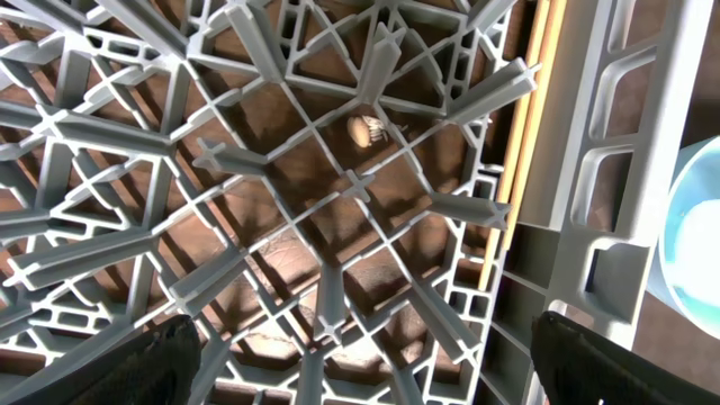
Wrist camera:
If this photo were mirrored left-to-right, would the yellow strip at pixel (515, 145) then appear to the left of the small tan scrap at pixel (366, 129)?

yes

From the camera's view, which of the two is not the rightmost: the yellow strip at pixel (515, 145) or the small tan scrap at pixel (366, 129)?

the small tan scrap

